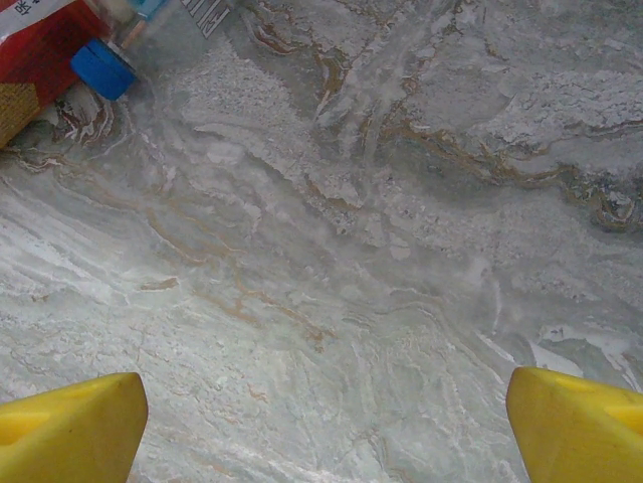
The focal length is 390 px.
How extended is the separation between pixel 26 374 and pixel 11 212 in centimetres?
10.7

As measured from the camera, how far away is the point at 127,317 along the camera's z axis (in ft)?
0.795

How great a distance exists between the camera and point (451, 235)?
230 millimetres

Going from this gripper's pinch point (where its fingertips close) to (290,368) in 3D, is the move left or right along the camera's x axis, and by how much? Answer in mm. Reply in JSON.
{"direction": "left", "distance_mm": 20}

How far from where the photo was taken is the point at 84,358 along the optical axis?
0.241 m

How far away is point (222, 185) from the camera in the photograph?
0.248 m

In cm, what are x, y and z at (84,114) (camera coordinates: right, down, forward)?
(-16.2, -8.7, 26.5)

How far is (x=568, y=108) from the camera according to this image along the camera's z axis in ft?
0.766

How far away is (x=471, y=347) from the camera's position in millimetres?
220

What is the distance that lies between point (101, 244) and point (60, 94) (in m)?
0.113

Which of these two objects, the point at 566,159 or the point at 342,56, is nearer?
the point at 566,159

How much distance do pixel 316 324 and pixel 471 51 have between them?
19.4 centimetres

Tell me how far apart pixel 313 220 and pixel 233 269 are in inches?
2.26

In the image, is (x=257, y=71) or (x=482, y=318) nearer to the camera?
(x=482, y=318)

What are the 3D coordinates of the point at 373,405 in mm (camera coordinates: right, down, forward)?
(29, 92, 221)

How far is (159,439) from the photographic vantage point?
0.230m

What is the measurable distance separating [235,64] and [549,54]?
19.8 cm

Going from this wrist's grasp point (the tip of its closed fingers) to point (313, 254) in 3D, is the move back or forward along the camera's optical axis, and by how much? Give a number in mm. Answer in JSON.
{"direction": "forward", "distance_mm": 143}

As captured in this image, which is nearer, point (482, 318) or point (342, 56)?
point (482, 318)

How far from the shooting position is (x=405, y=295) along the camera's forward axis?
0.748 feet

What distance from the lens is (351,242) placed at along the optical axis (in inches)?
9.26

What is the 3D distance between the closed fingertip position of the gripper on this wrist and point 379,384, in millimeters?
141

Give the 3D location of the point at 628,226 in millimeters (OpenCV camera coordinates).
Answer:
(174, -9, 221)

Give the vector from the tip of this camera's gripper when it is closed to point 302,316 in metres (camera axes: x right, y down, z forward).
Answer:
(-0.013, 0.009, 0.139)
